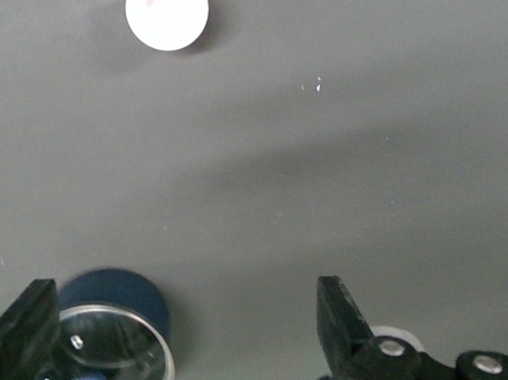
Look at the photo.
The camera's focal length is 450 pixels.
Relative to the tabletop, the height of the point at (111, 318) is 7.6 centimetres.
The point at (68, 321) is 8.2 centimetres above the tabletop.
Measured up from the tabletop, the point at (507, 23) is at 0.0 centimetres.
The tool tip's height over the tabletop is 37.2 centimetres.
